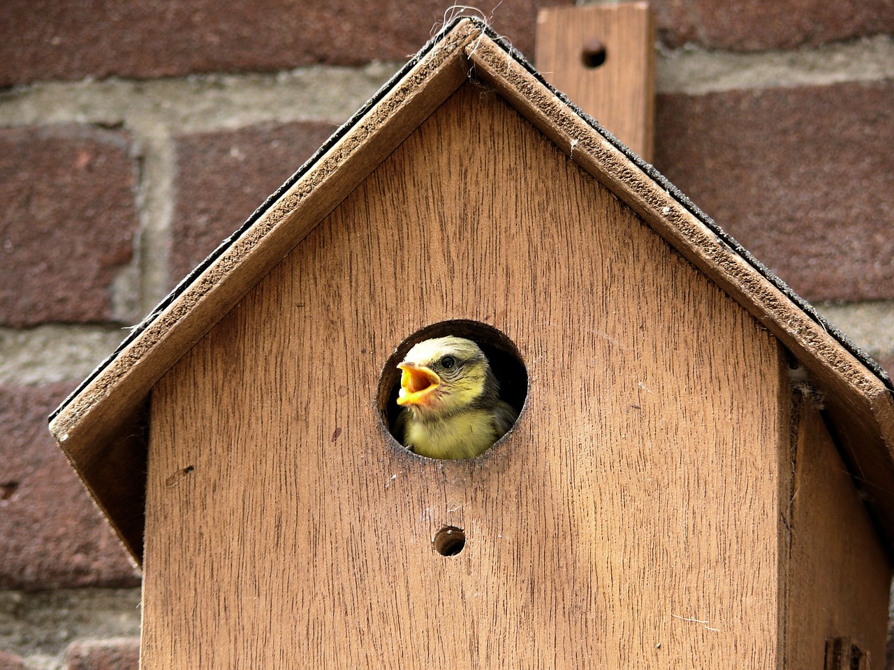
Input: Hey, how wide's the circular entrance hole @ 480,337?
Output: around 1.2 in
